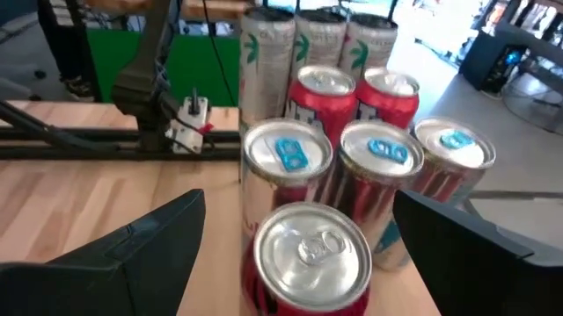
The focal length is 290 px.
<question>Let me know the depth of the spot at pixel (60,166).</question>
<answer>50.0 cm</answer>
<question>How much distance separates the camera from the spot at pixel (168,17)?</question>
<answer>47.6 cm</answer>
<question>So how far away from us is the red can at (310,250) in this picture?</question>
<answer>13.0 cm</answer>
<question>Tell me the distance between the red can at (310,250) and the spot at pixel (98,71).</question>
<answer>163.2 cm</answer>
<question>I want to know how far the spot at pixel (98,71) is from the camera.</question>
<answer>140.4 cm</answer>
